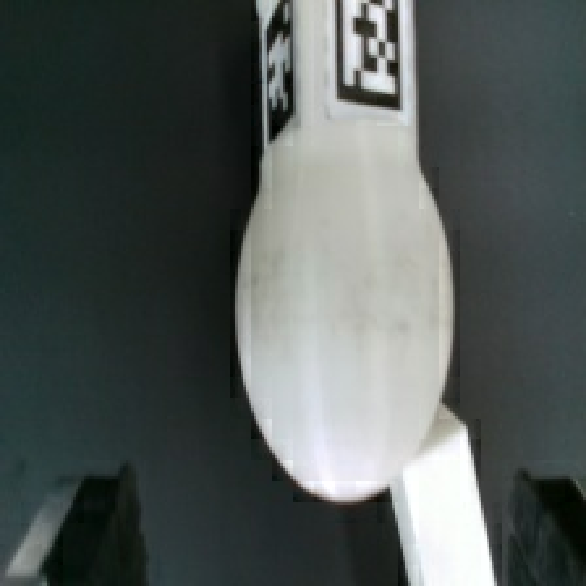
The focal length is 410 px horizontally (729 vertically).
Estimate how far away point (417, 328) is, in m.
0.093
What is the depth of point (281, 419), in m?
0.098
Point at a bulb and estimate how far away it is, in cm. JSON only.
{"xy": [344, 304], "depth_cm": 9.0}
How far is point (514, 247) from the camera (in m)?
0.151
